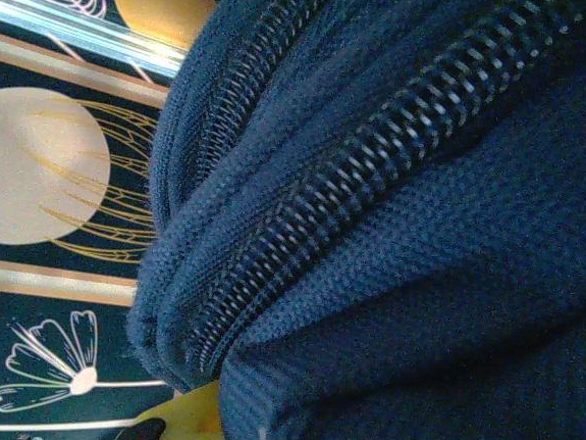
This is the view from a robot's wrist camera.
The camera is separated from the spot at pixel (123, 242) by 648 millimetres.
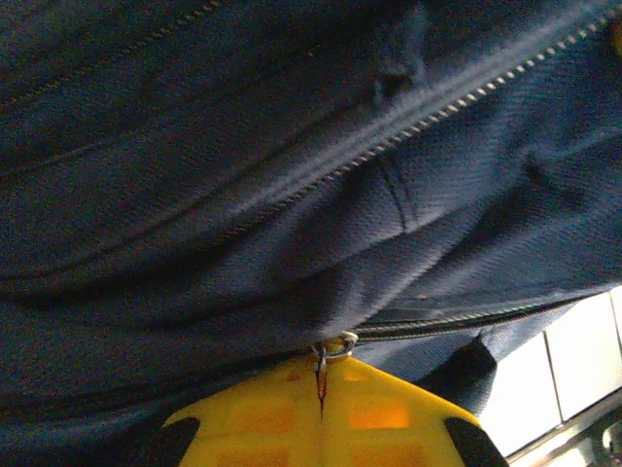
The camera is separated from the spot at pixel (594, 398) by 344 millimetres.
